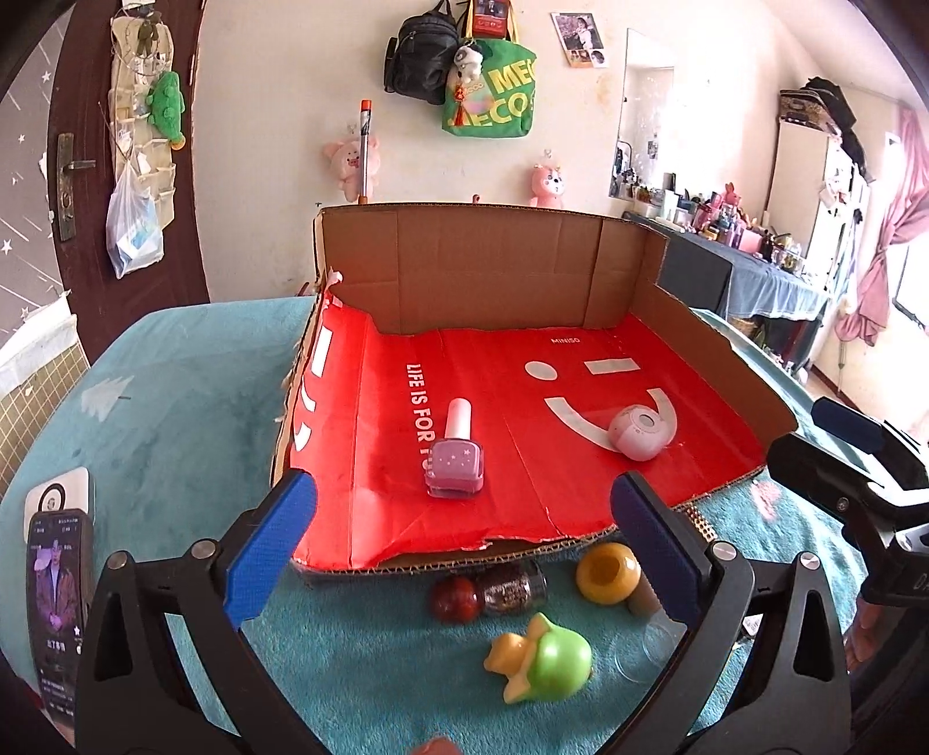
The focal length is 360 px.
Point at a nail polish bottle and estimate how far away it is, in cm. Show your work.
Location: (456, 460)
Edge pixels: (431, 448), (481, 448)
Apparent span = 481 - 431 = 50 px
Physical span ~ 3.1 cm
Depth = focal length * physical span / apparent span = 360 * 3.1 / 50 = 22.3 cm
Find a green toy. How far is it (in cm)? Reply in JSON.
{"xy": [546, 664], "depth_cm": 10.8}
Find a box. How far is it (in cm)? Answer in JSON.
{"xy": [421, 268], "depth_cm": 33.3}
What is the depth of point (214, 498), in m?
0.188
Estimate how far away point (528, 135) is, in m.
1.162
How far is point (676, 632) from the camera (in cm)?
13.6
